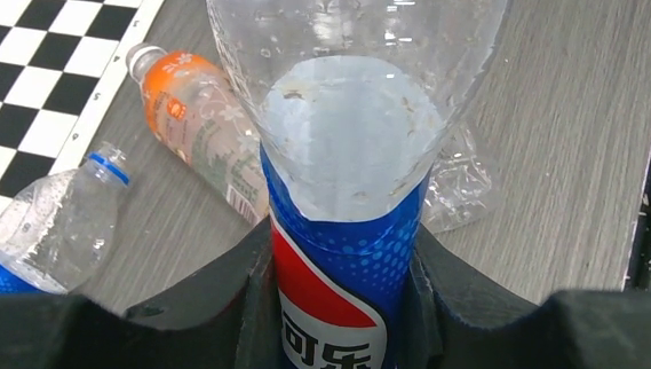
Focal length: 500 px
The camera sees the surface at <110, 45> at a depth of 0.42 m.
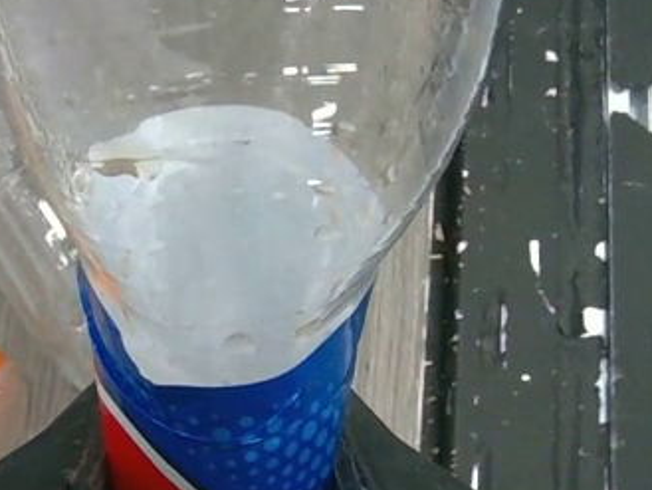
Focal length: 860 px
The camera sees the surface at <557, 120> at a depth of 0.37 m.
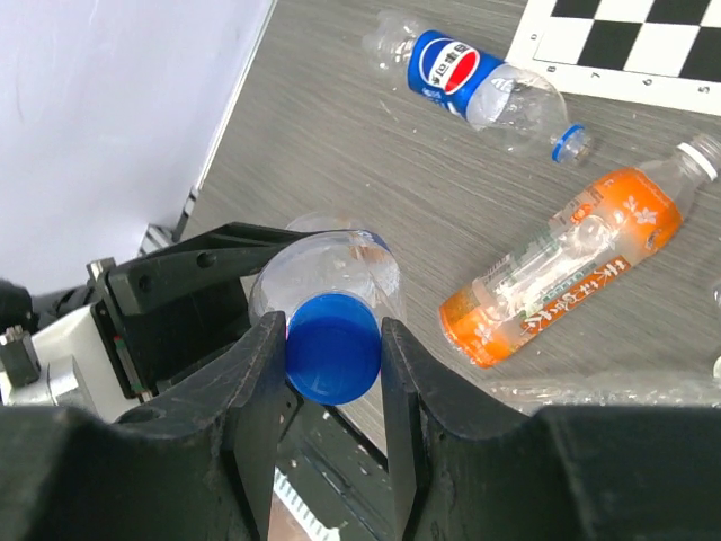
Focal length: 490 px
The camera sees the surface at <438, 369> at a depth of 0.10 m.
